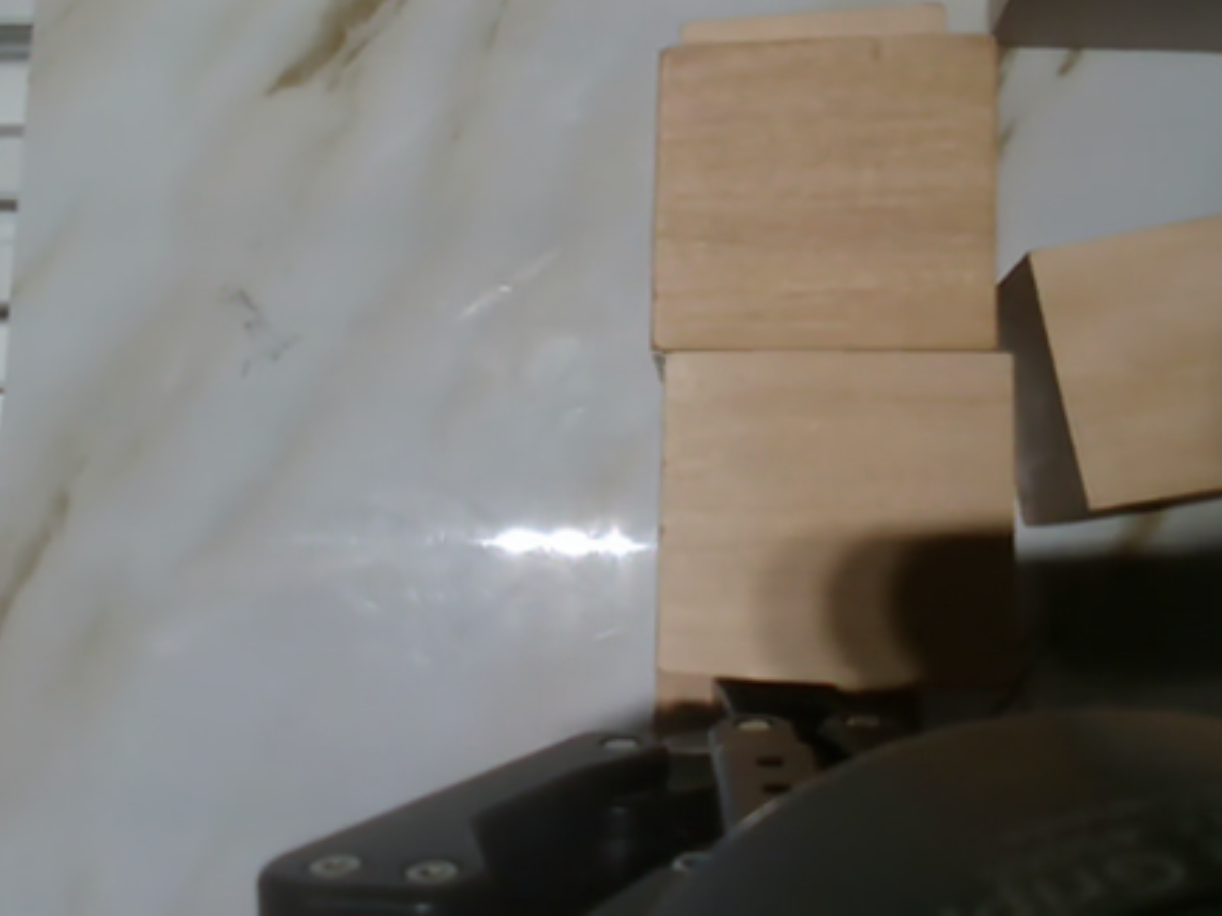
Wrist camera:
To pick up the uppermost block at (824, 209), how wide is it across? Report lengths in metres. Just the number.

0.049

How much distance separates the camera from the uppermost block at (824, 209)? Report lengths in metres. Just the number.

0.188

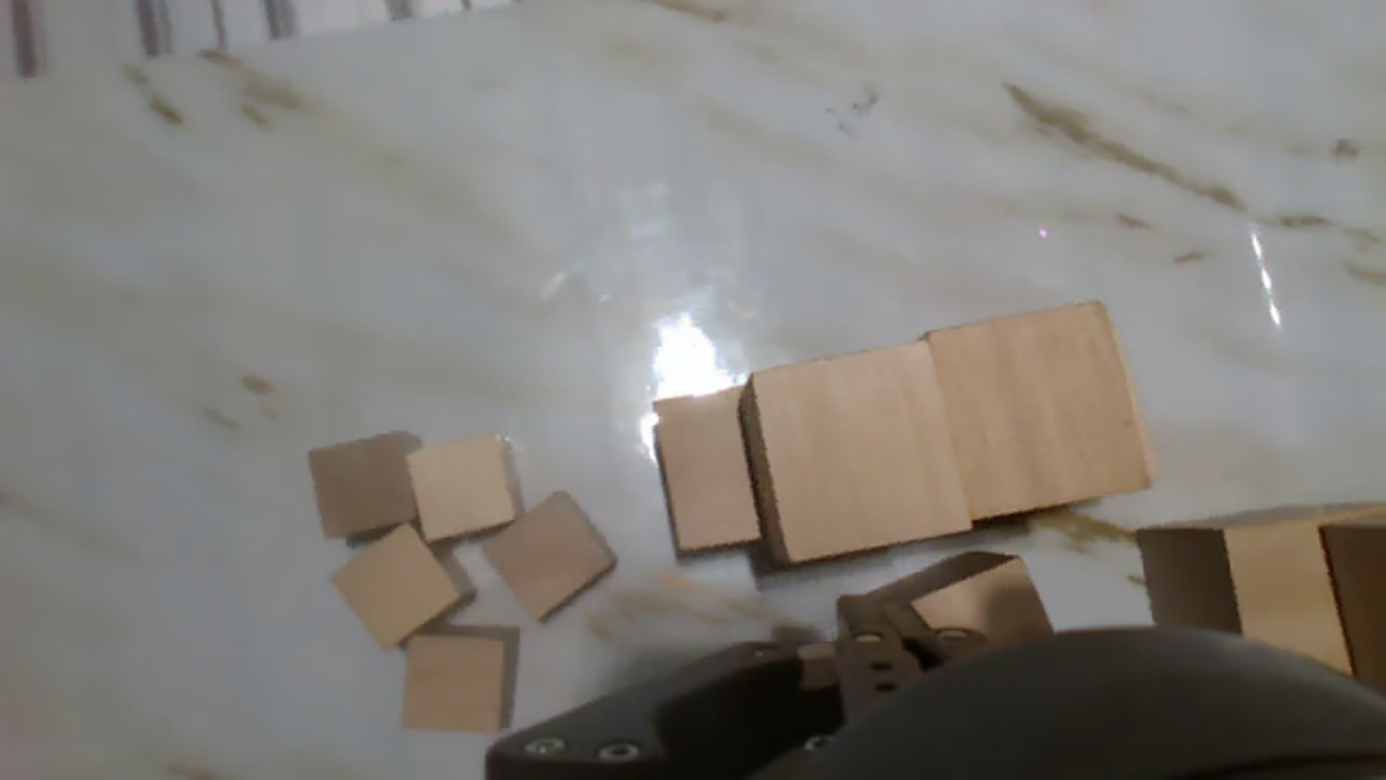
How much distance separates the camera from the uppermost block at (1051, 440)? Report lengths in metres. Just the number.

0.253

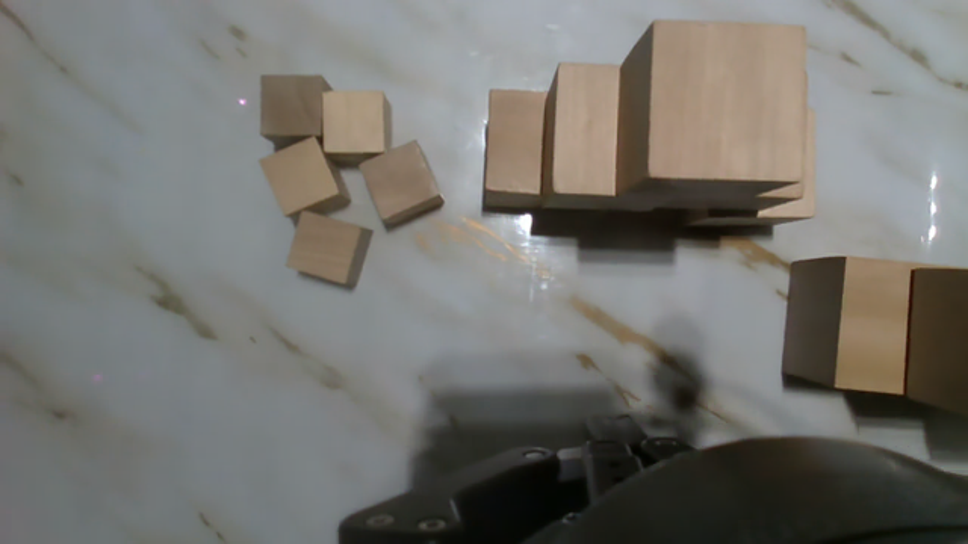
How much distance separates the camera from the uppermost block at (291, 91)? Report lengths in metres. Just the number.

0.328

